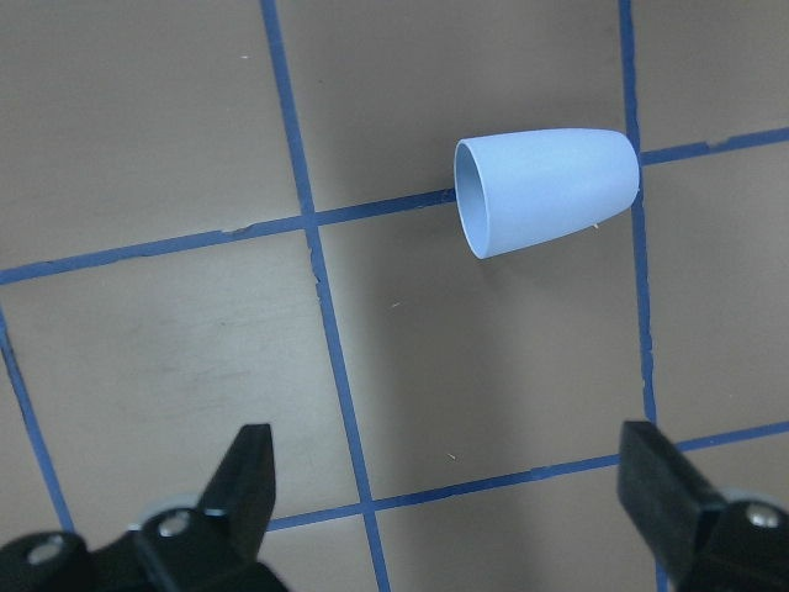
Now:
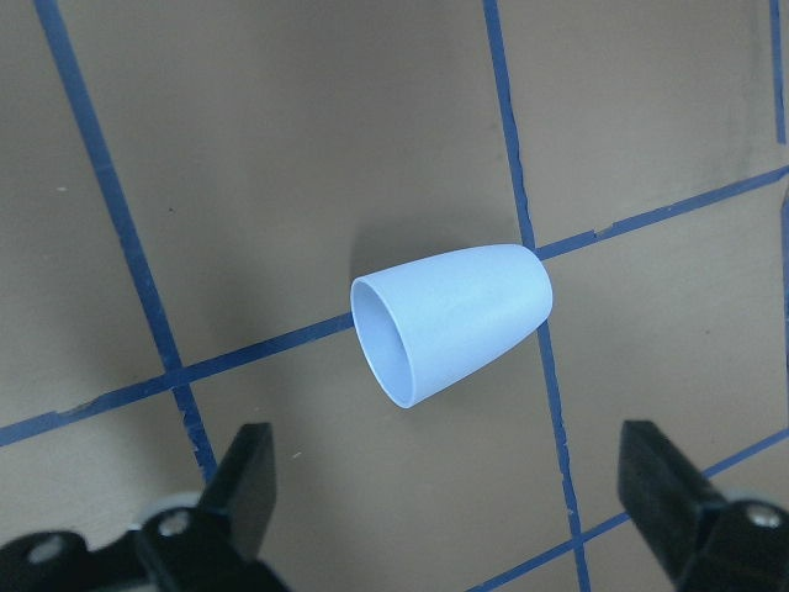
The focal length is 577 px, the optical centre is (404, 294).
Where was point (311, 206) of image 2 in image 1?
[432, 89]
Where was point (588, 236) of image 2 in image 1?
[699, 147]
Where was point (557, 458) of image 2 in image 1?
[640, 363]
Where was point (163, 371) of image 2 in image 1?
[299, 213]
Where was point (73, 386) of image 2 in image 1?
[235, 213]
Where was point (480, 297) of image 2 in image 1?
[563, 170]
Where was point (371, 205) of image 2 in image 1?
[485, 93]
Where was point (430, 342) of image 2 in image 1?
[510, 199]
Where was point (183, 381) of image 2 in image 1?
[313, 224]
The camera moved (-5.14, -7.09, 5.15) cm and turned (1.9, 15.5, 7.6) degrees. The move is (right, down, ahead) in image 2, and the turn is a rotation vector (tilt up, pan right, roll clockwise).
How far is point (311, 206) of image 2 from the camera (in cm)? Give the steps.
In image 1: (432, 89)
Lens distortion: small
With the camera's turn undone = (432, 89) rotated by (-1.9, -15.5, -7.6) degrees = (248, 113)
Disparity in y = 113 - 206 = -93 px
Pixels from centre = 113 - 294 = -181 px
Depth = (focal length * move down - pixels from centre * move ahead) / disparity = (577 * (-7.09) - (-181) * 5.15) / (-93) = (-4090.93 - (-932.15)) / (-93) = -3158.78 / (-93) = 34.0 cm
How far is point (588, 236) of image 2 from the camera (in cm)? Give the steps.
In image 1: (699, 147)
Lens distortion: small
With the camera's turn undone = (699, 147) rotated by (-1.9, -15.5, -7.6) degrees = (503, 155)
Disparity in x = 503 - 588 = -85 px
Pixels from centre = 503 - 404 = 99 px
Depth = (focal length * move right - pixels from centre * move ahead) / disparity = (577 * (-5.14) - 99 * 5.15) / (-85) = (-2965.78 - 509.85) / (-85) = -3475.63 / (-85) = 40.9 cm
